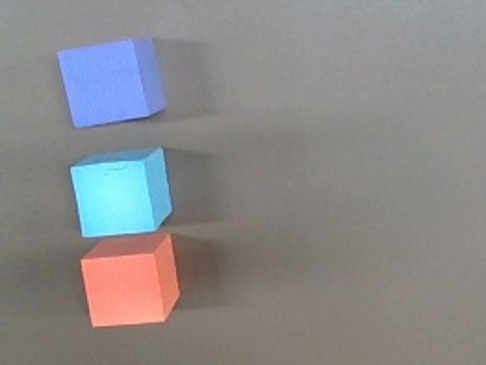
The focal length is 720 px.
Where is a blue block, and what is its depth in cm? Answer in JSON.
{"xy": [121, 189], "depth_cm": 56.3}
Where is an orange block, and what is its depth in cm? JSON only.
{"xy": [128, 273], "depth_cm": 59.6}
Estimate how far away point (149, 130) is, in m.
0.621
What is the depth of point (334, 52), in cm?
60.1
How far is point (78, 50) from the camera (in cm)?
54.3
